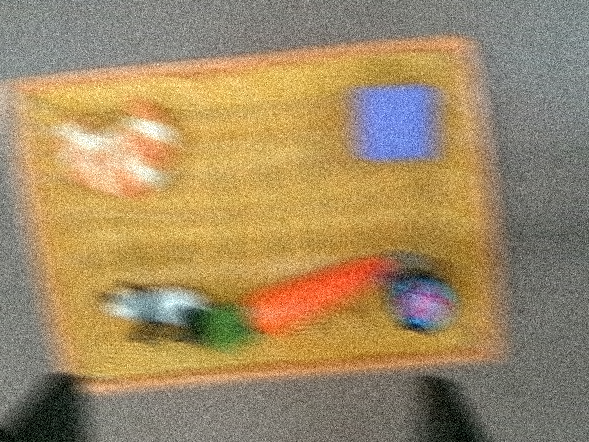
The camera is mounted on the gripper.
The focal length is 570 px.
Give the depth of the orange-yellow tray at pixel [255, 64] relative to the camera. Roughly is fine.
18 in
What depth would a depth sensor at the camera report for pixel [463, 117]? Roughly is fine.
19 in
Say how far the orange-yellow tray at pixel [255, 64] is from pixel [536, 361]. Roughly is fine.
16 in
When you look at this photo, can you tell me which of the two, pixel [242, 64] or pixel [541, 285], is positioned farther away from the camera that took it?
pixel [541, 285]
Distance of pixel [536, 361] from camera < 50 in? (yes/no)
yes
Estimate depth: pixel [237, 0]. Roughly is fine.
21 in
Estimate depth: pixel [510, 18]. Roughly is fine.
21 in
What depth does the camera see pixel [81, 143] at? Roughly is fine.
20 in
